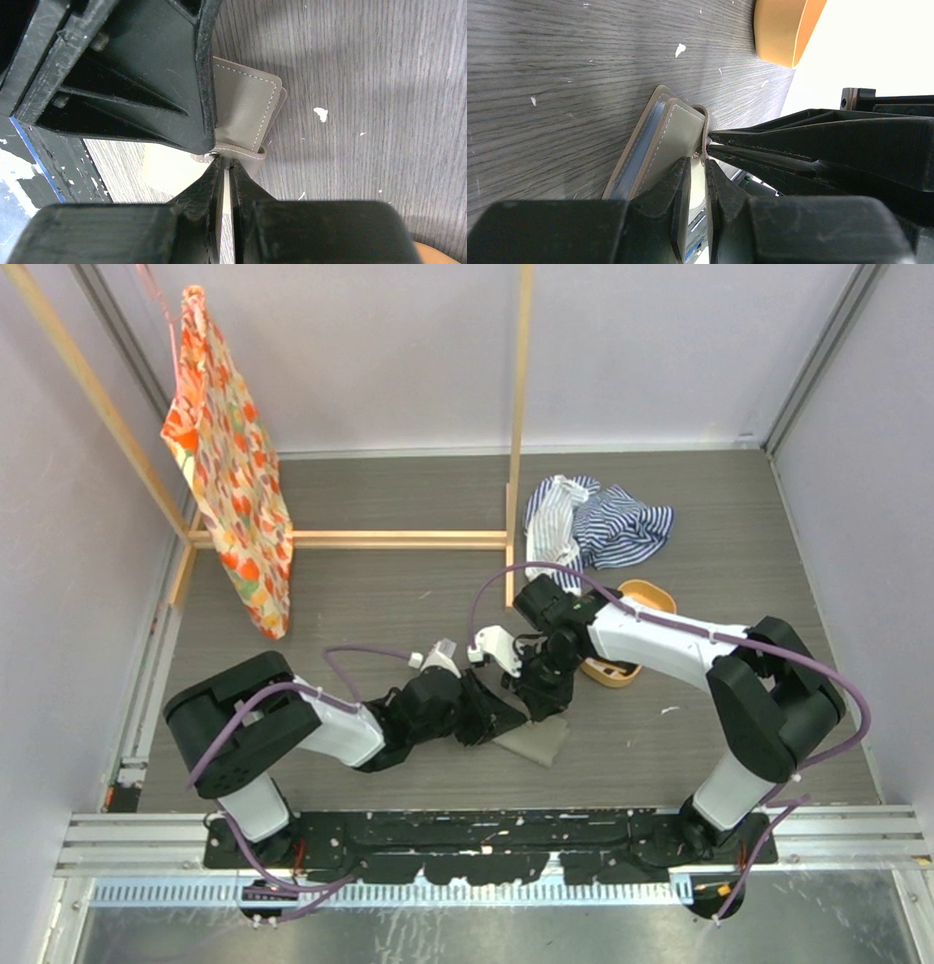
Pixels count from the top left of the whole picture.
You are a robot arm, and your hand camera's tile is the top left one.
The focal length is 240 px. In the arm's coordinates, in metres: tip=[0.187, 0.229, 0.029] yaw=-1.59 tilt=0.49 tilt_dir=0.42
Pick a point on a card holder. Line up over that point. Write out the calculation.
Card holder: at (242, 103)
Where the gripper would land: (232, 148)
Offset right in the picture ~ 0.010 m
Offset up in the picture ~ 0.040 m
Picture right, in the arm's axes = (cos(yaw), sin(yaw)) = (cos(-1.59), sin(-1.59)) = (-0.019, -1.000)
Picture up, in the arm's axes = (-sin(yaw), cos(yaw)) = (1.000, -0.019)
Move = offset right * picture right + offset up * picture up = 0.010 * (-0.019, -1.000) + 0.040 * (1.000, -0.019) = (0.040, -0.011) m
New position = tip + move = (0.187, 0.229) + (0.040, -0.011) = (0.227, 0.218) m
Distance to move = sqrt(0.040**2 + (-0.011)**2) = 0.041 m
Lined up before the move (within 0.02 m)? 0.041 >= 0.02, so no
